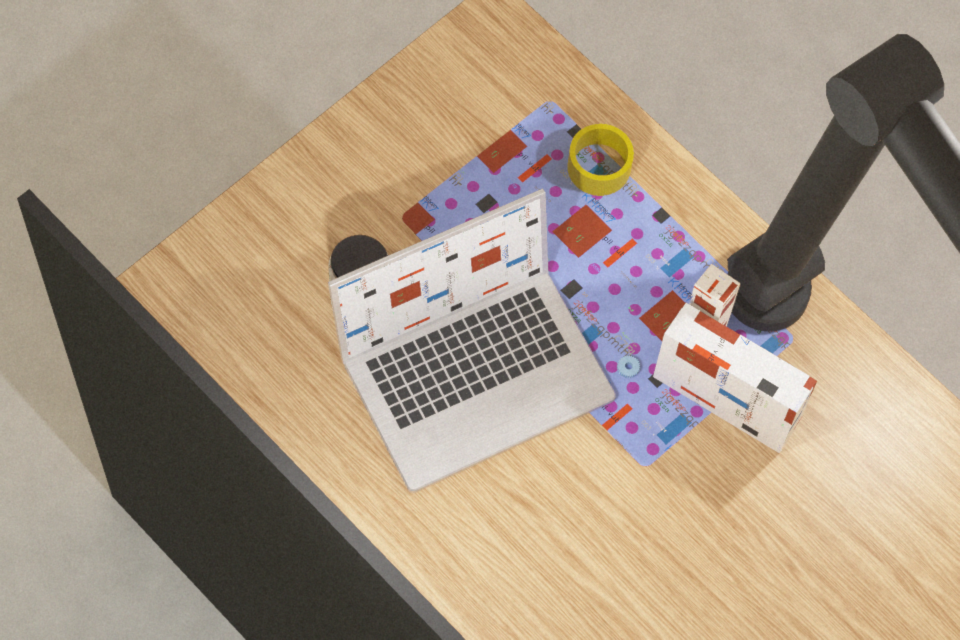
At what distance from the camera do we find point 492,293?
10.916 ft

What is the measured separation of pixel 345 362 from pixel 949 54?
1.63m

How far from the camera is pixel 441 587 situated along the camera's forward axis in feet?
10.42

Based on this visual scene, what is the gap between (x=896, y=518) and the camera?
3.24 meters

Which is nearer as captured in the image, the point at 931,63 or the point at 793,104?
the point at 931,63

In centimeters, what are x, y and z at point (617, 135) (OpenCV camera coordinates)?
(19.7, -26.4, 341.2)

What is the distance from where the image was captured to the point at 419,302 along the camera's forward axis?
10.684 ft

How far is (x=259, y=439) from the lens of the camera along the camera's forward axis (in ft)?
9.38

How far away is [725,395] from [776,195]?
3.670 feet

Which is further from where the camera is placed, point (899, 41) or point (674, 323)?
point (674, 323)

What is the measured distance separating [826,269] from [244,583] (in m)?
1.26

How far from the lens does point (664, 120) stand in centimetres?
432.3

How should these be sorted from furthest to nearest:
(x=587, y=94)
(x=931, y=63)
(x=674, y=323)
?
(x=587, y=94)
(x=674, y=323)
(x=931, y=63)

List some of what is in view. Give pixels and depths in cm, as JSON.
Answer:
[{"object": "gear", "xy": [631, 362], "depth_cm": 330.8}]

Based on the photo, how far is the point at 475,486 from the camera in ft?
10.62

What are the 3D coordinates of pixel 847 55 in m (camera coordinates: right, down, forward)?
(0.678, -0.488, 4.391)

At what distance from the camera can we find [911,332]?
4169 mm

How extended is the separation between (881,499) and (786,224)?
43.1 centimetres
